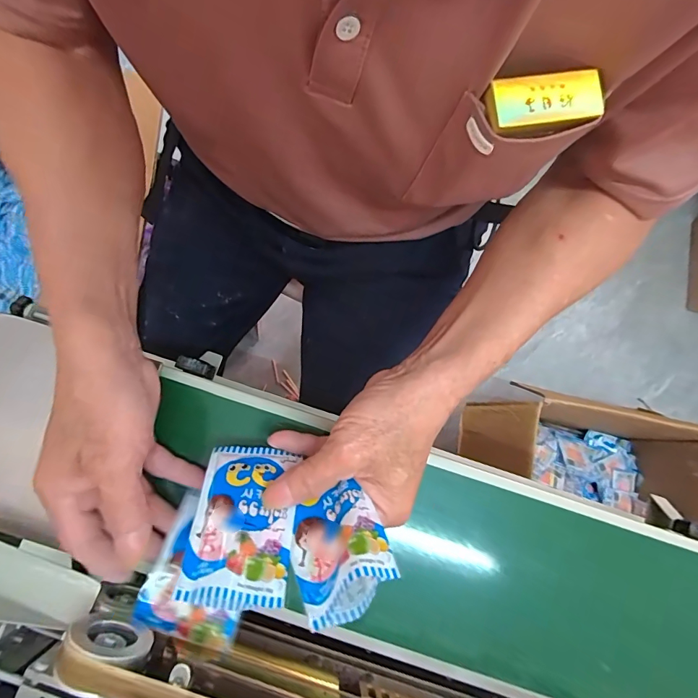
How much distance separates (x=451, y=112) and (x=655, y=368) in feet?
3.775

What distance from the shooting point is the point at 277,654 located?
30.2 cm

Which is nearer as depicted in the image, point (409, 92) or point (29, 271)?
point (409, 92)

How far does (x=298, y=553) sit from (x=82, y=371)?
16.5cm

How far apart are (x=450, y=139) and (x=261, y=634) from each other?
366 millimetres

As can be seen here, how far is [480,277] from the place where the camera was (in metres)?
0.320

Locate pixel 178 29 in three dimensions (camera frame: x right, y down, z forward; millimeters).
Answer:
(-93, -173, 225)

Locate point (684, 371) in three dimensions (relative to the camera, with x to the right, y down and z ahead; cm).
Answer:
(83.9, 5.8, 108.9)

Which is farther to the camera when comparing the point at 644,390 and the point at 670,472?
the point at 644,390

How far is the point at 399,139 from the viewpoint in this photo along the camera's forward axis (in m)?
0.250

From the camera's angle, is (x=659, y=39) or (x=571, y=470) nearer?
(x=659, y=39)

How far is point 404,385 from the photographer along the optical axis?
0.857 feet

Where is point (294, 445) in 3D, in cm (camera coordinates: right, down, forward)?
(-4.0, 7.0, 30.2)

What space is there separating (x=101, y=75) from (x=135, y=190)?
7.6 cm

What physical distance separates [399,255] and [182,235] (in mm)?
249

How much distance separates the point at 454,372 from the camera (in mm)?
263

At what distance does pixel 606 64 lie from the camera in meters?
0.208

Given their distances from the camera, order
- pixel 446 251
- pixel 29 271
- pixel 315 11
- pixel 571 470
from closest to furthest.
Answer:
pixel 315 11 → pixel 446 251 → pixel 29 271 → pixel 571 470

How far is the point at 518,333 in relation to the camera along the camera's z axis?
0.281m

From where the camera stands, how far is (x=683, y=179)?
0.881 feet

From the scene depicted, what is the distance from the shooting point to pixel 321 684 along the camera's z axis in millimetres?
275

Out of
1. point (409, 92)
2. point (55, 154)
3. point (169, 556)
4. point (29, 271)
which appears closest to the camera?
point (409, 92)

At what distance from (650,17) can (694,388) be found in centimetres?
117.0
